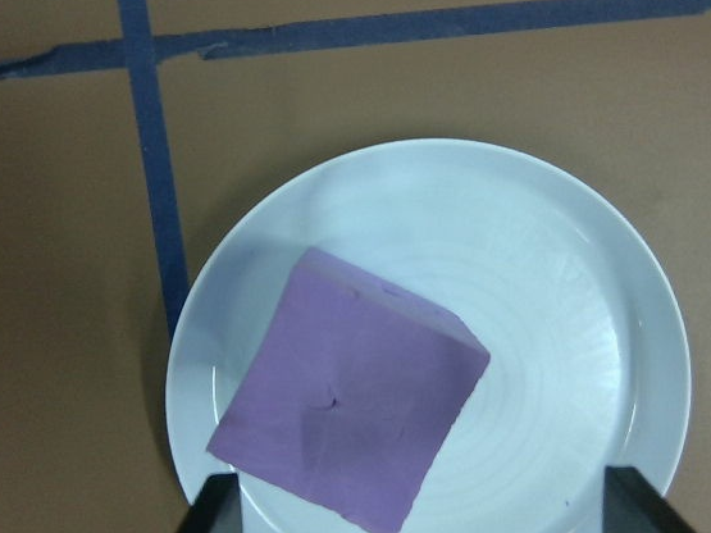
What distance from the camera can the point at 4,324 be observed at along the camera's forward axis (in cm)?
25.9

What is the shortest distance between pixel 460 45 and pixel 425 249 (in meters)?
0.085

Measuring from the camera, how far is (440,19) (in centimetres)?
24.1

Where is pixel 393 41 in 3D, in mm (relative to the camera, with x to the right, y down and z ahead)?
(16, -92, 243)

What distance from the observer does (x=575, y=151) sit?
250mm

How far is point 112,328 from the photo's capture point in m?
0.264

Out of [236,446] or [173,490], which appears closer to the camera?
[236,446]

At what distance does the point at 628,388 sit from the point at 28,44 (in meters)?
0.289

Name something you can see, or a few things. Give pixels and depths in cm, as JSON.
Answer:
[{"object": "pale blue plate", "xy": [565, 281], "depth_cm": 24.7}, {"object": "purple block", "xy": [346, 410], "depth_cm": 19.8}]

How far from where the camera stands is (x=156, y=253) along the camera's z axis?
25.5cm

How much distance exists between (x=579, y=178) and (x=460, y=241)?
5.9 centimetres

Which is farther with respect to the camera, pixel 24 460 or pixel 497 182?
pixel 24 460

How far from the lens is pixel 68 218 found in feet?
0.840

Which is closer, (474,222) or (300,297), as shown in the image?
(300,297)

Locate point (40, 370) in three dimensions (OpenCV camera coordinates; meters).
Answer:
(-0.137, 0.045, 0.262)

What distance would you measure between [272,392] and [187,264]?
0.281 ft

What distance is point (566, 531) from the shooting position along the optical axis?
0.850 ft

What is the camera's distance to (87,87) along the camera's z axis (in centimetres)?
24.8
